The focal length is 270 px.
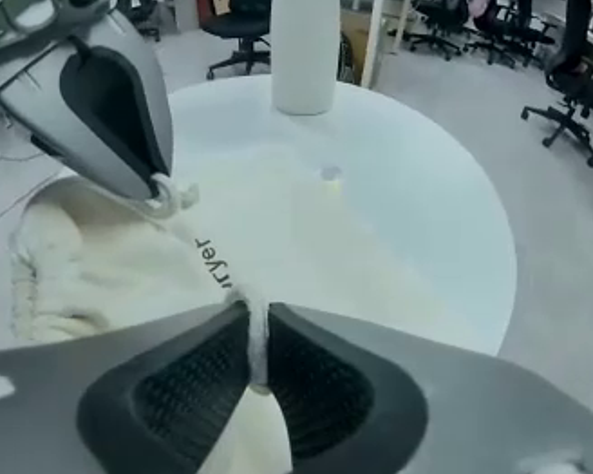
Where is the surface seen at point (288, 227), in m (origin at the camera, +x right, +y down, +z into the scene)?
(-0.006, -0.008, 0.218)

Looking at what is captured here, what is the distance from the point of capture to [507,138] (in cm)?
150.9

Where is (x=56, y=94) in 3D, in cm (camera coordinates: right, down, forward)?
(-11.8, -6.4, 9.2)

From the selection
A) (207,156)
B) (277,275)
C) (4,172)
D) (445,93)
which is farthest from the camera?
(445,93)

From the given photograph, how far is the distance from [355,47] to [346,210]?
5.809 ft

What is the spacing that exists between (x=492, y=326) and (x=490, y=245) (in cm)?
7.5

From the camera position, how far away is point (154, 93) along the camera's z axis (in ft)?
0.46

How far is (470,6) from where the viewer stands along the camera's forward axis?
1884 millimetres

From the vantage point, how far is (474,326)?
0.591 ft

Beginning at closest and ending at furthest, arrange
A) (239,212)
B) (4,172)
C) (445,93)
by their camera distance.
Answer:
1. (239,212)
2. (4,172)
3. (445,93)

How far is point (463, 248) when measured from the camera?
0.721ft

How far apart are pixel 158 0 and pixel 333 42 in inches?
142.98

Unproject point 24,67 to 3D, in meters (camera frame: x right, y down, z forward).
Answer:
(-0.128, -0.072, 0.075)

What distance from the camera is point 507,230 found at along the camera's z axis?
23.2 centimetres

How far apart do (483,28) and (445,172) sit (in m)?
3.51

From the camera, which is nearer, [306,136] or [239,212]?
[239,212]

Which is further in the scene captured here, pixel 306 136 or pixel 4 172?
pixel 4 172

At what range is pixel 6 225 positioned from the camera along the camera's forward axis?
884 mm

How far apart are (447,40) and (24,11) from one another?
11.854 feet

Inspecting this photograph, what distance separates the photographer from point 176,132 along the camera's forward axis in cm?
30.1

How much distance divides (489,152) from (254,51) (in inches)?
66.95

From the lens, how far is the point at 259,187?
241 mm

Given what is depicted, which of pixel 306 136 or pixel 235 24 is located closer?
pixel 306 136
